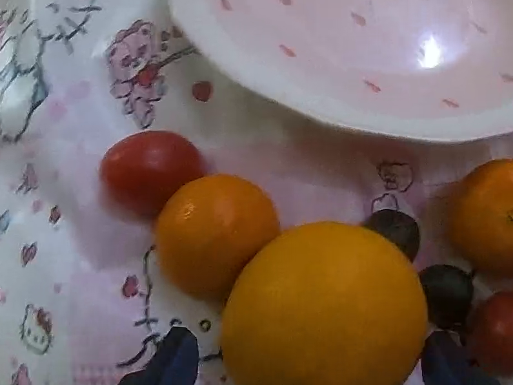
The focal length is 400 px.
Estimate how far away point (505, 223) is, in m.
0.125
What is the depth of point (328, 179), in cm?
15.3
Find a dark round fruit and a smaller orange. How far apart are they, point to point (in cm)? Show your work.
Dark round fruit: at (393, 225), depth ≈ 14.3 cm
Smaller orange: at (217, 219), depth ≈ 11.8 cm
Difference across the image ≈ 5.8 cm
Depth difference = 14.3 − 11.8 = 2.5 cm
Straight-line distance = √(difference across the image² + depth difference²) = √(5.8² + 2.5²) = 6.3 cm
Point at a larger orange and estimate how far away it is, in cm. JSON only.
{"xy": [325, 319], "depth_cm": 9.8}
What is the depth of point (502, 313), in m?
0.126
